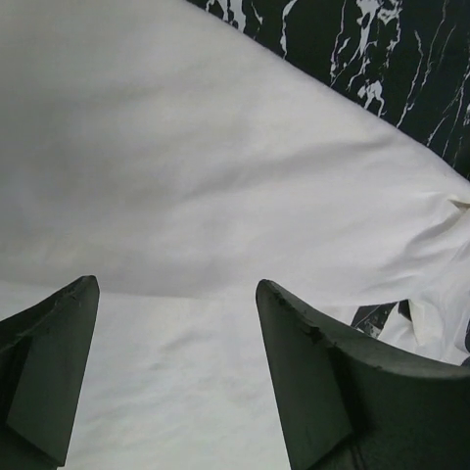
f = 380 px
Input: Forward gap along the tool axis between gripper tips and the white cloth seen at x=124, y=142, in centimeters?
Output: 6.8 cm
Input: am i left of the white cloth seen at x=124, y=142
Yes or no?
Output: no
